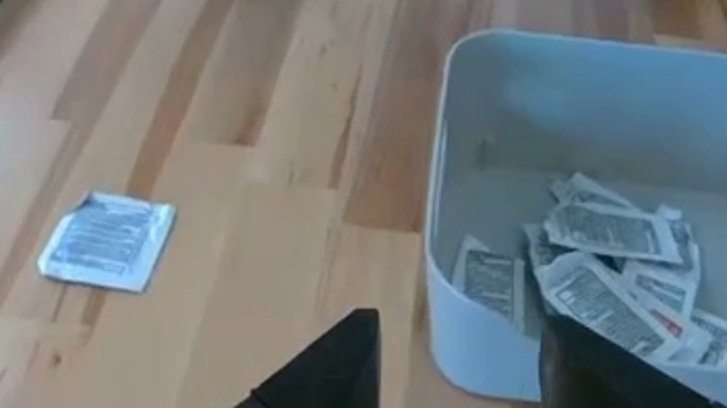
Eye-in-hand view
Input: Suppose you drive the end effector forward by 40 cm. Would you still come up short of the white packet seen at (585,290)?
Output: no
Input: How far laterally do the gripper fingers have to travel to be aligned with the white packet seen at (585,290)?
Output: right 6.4 cm
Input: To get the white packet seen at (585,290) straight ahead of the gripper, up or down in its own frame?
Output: down
